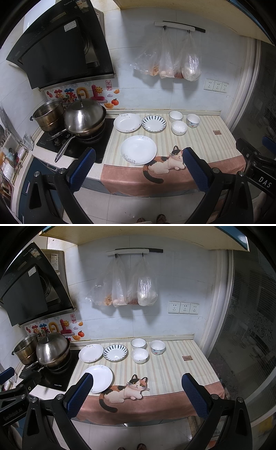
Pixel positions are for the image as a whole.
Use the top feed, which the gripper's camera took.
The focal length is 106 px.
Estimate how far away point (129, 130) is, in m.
0.732
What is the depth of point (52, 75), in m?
0.407
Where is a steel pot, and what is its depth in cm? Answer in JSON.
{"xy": [48, 117], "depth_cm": 45.8}
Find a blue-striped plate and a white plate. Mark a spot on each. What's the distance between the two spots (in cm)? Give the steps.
Blue-striped plate: pixel (154, 123), depth ~ 78.1 cm
White plate: pixel (127, 122), depth ~ 79.5 cm
Offset in the image plane ~ 19.9 cm
Depth offset = 79.5 - 78.1 = 1.4 cm
Distance = sqrt(offset in the image plane**2 + depth offset**2) = sqrt(19.9**2 + 1.4**2) = 19.9 cm
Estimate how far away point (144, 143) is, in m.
0.643
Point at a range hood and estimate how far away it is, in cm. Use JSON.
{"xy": [60, 48], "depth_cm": 30.1}
